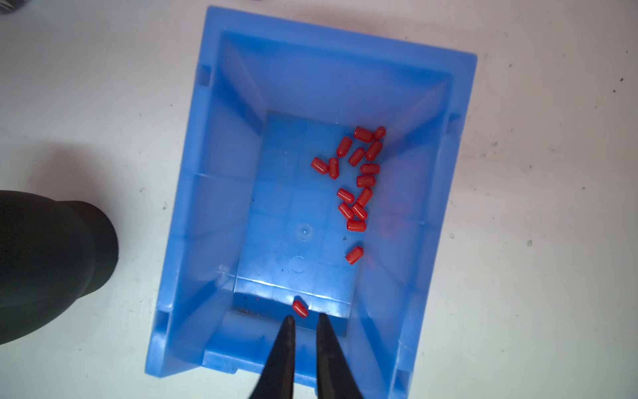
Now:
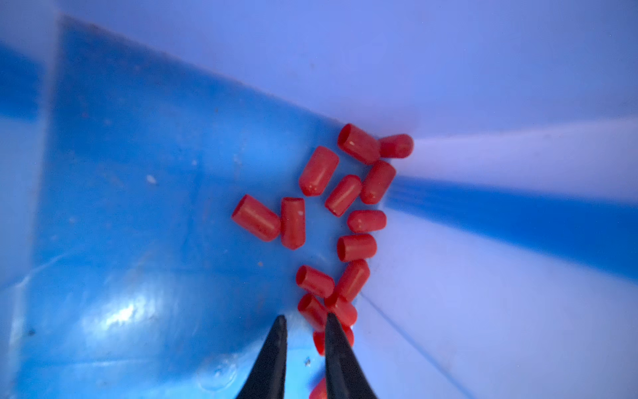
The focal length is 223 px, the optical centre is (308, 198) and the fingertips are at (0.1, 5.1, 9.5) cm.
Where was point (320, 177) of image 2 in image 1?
[342, 147]
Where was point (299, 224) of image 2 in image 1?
[334, 166]
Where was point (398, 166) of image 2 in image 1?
[382, 141]
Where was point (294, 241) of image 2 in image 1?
[333, 175]
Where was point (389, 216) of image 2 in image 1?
[379, 164]
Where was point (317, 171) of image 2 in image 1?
[341, 145]
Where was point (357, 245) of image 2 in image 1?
[363, 178]
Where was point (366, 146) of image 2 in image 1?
[364, 134]
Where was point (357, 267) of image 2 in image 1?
[365, 190]
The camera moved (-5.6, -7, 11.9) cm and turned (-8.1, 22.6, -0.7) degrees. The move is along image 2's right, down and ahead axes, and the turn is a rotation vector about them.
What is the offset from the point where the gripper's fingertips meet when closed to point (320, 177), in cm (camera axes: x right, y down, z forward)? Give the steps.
Match in image 1: (342, 147)
Lens distortion: small
With the camera's turn undone = (342, 147) rotated by (8.1, -22.6, 0.7) degrees = (253, 111)
Parallax in x = 253 - 320 = -67 px
Pixels from centre = 253 - 308 = -55 px
Depth = (focal length × move right - pixels from centre × move ahead) / parallax = (223 × (-5.6) - (-55) × 11.9) / (-67) = (-1248.8 - (-654.5)) / (-67) = -594.3 / (-67) = 8.9 cm
Right of the camera = (x - centre x) × depth / focal length = (320 - 308) × 8.9 / 223 = 0.5 cm
Down from the camera = (y - centre y) × depth / focal length = (177 - 198) × 8.9 / 223 = -0.8 cm
From the fingertips = (right, down, depth) - fingertips = (0.5, -0.8, 8.9) - (0.1, 5.1, 9.5) = (0.4, -5.9, -0.6) cm
Between the fingers? no
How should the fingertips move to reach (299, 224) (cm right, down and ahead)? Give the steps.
Match in image 1: (334, 166)
Lens distortion: small
With the camera's turn undone = (334, 166) rotated by (8.1, -22.6, 0.7) degrees = (244, 131)
Parallax in y = 131 - 224 = -93 px
Pixels from centre = 131 - 198 = -67 px
Depth = (focal length × move down - pixels from centre × move ahead) / parallax = (223 × (-7) - (-67) × 11.9) / (-93) = (-1561 - (-797.3)) / (-93) = -763.7 / (-93) = 8.2 cm
Right of the camera = (x - centre x) × depth / focal length = (299 - 308) × 8.2 / 223 = -0.3 cm
Down from the camera = (y - centre y) × depth / focal length = (224 - 198) × 8.2 / 223 = 1.0 cm
From the fingertips = (right, down, depth) - fingertips = (-0.3, 1.0, 8.2) - (0.1, 5.1, 9.5) = (-0.4, -4.1, -1.3) cm
Between the fingers? no
